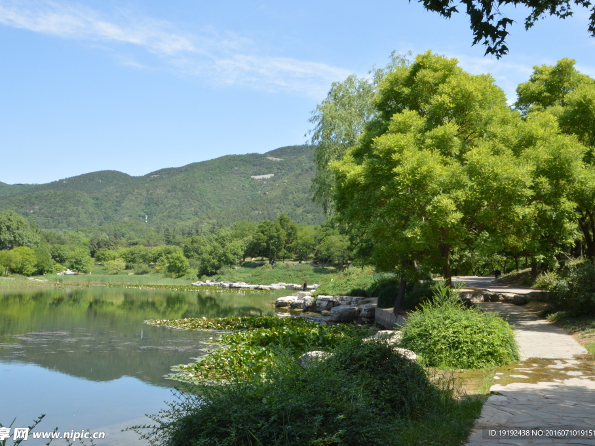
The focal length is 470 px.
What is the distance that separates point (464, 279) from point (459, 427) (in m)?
27.6

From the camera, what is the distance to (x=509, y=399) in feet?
18.0

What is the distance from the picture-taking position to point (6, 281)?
4176cm

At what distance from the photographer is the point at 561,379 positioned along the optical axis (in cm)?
658

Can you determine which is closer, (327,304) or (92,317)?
(92,317)

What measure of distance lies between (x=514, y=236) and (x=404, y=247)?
3298 mm

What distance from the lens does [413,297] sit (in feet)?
55.8

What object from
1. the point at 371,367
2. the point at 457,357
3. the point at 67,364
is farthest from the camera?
the point at 67,364

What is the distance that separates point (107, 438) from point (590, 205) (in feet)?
47.7

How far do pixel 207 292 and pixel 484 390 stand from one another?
36.5 m

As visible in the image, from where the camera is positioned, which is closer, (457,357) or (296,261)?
(457,357)

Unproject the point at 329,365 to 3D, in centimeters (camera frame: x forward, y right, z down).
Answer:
(525, 36, 159)

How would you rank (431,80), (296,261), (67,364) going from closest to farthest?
(67,364)
(431,80)
(296,261)

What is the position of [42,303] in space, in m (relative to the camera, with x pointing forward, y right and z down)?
(25.28, -13.60, 4.31)

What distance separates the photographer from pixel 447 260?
13481 millimetres

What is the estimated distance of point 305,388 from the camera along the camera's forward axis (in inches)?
166

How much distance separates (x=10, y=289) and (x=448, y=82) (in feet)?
122

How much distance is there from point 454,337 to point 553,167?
7.39 m

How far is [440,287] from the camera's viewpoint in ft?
29.9

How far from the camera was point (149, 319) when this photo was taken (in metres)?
19.2

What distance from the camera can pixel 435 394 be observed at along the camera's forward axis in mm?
5153

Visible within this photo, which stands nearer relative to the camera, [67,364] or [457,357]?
[457,357]

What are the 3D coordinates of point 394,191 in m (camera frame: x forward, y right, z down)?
(12.68, 2.61, -0.85)
